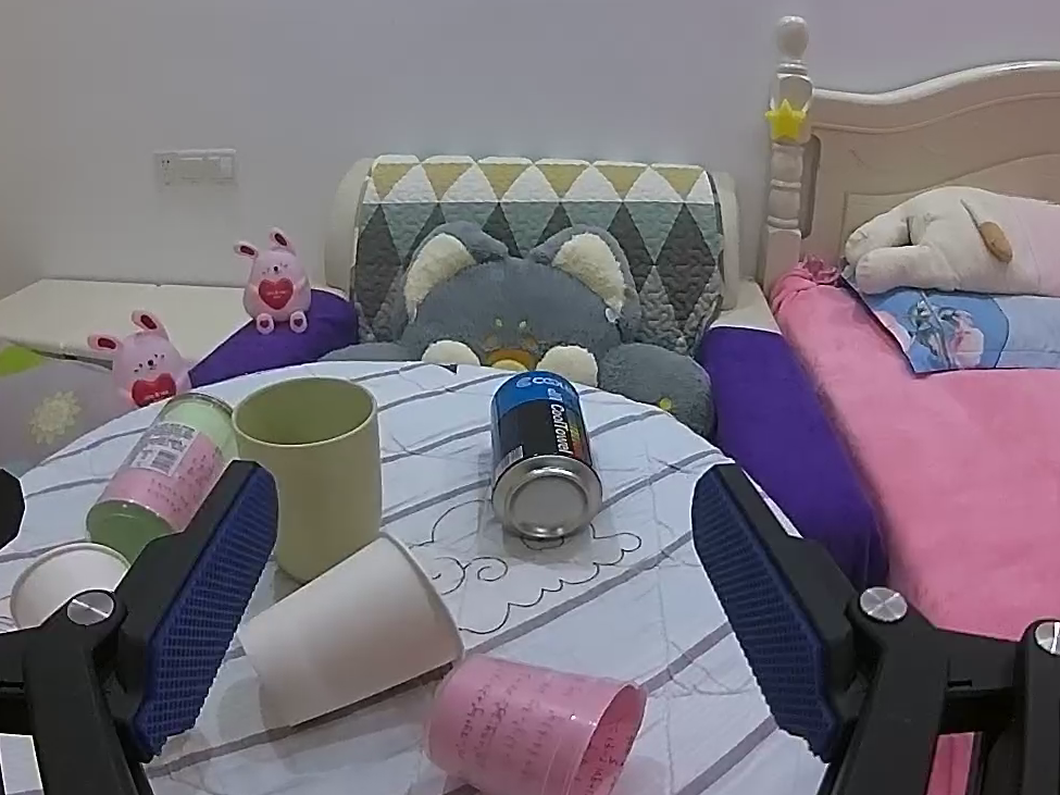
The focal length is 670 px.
Prompt: If a cursor moved straight across the picture from left to right, would it pass the pink plastic cup at (545, 740) before the pale green cup at (315, 508)?
a: yes b: no
Response: b

Prompt: Does the pink plastic cup at (545, 740) fail to be farther from the lens than the pale green cup at (315, 508)?
a: no b: yes
Response: b

Prompt: If y coordinates were measured upward from the bottom edge of the photo, which of the pale green cup at (315, 508) or the pink plastic cup at (545, 740) would have the smaller y?
a: the pink plastic cup b: the pale green cup
Response: a

Prompt: Which of the pink plastic cup at (545, 740) or the pale green cup at (315, 508) would a ball rolled straight from the camera at constant speed take longer to hit, if aimed at each in turn?
a: the pink plastic cup b: the pale green cup
Response: b

Prompt: If the pale green cup at (315, 508) started tipping sideways toward the pink plastic cup at (545, 740), which side of the pale green cup at (315, 508), right or left as the camera sees it, would need a brace?
a: left b: right
Response: b

